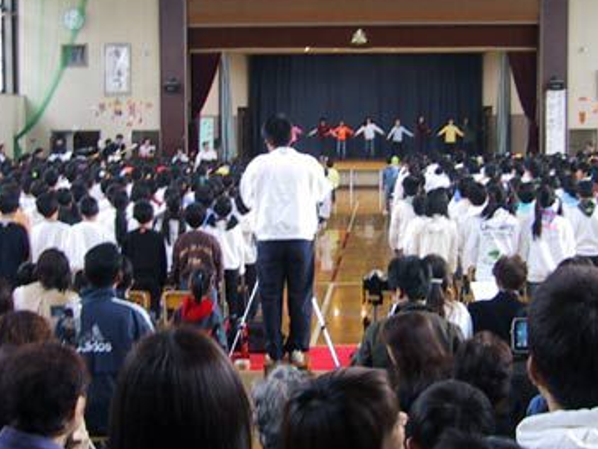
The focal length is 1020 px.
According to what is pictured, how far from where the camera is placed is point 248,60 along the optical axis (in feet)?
94.4

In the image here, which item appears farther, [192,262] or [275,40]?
[275,40]

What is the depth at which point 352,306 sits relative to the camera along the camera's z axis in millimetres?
9859

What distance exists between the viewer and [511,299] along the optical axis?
4.89 m

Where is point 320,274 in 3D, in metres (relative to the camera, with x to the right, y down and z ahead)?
(0.24, 0.57, 11.73)

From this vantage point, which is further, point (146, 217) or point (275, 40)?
point (275, 40)

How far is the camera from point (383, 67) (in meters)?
29.4

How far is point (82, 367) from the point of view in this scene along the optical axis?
2.52 meters

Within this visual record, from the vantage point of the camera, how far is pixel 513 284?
490 centimetres

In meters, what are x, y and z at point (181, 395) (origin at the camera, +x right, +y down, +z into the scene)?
(-0.18, 0.27, 1.60)

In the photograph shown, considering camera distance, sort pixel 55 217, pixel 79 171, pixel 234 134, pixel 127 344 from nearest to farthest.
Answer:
pixel 127 344 < pixel 55 217 < pixel 79 171 < pixel 234 134

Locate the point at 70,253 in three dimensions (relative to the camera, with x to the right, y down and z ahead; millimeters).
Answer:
(-1551, 197, 6911)

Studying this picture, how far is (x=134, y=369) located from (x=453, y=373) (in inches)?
69.9

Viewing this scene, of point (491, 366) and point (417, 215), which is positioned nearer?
point (491, 366)

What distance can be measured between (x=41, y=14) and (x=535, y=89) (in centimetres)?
1097

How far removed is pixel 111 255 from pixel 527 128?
65.2ft

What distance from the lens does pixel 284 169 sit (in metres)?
5.50

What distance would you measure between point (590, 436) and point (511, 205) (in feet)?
21.2

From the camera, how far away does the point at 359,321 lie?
9.12 m

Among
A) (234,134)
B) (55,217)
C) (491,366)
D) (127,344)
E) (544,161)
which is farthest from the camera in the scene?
(234,134)

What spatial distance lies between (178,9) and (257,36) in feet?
5.94

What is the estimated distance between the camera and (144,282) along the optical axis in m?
7.06

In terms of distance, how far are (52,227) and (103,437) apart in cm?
345
